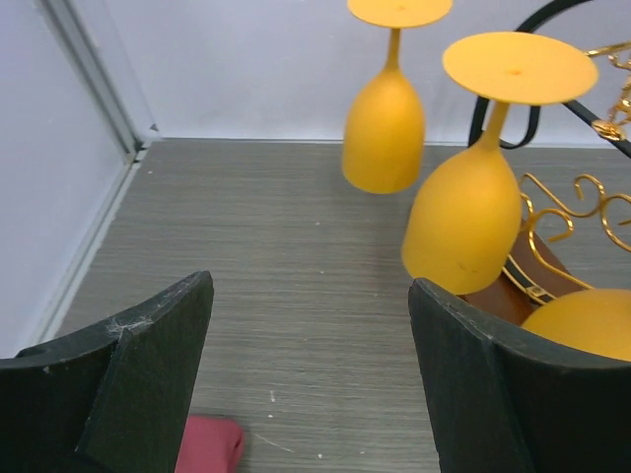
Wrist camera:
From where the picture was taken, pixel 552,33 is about 46.1 cm away.
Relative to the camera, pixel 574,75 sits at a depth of 18.9 cm.
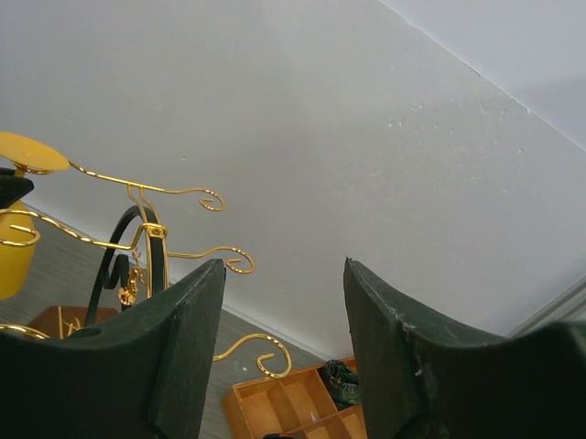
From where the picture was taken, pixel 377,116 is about 53.9 cm away.
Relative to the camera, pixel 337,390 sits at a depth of 61.8 cm.
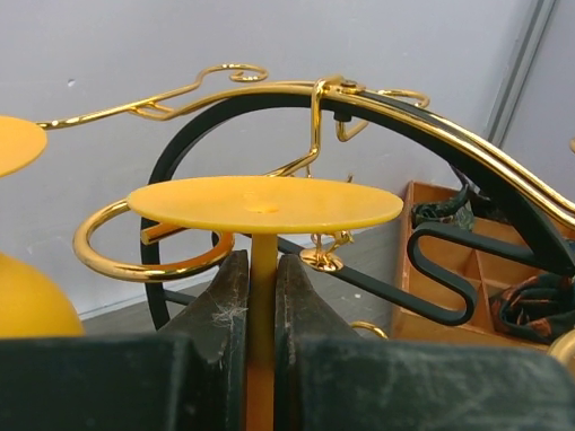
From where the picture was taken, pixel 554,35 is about 71.6 cm away.
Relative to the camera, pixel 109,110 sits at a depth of 38.3 cm.
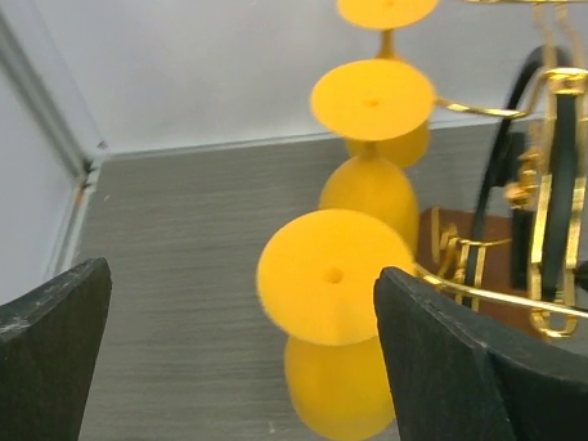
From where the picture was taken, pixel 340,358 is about 28.4 cm away.
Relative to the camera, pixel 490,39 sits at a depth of 60.3 cm.
